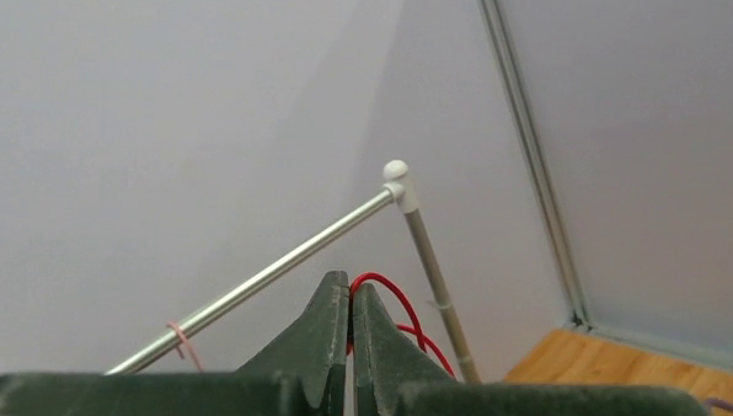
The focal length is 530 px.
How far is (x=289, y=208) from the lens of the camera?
786mm

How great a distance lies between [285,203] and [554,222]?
1.974 ft

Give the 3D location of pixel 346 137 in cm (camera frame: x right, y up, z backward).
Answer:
(-3.2, 11.0, -83.8)

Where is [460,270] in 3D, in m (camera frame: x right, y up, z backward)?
(0.174, -0.116, -0.988)

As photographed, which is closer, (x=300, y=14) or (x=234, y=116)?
(x=234, y=116)

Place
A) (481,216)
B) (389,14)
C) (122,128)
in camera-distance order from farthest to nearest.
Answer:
(481,216), (389,14), (122,128)

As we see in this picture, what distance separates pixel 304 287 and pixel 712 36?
681mm

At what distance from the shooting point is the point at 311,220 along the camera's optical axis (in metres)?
0.809

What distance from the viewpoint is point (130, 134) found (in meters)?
0.658

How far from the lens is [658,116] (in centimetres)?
85.6

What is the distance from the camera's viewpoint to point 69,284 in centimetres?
62.4

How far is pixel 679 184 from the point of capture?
883mm

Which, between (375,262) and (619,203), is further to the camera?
(619,203)

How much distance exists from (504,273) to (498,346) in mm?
146

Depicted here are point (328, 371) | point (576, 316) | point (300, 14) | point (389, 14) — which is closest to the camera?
point (328, 371)

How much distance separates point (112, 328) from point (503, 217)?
72.0cm

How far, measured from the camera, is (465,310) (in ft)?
3.285

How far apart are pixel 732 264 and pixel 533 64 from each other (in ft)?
1.560

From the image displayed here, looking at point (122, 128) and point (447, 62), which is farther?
point (447, 62)

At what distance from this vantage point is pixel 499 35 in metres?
0.995

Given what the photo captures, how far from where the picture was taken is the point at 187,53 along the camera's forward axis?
0.693 meters

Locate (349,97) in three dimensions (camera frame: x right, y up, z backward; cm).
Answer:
(-2.7, 17.2, -83.7)

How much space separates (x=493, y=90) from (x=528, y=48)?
0.094 meters
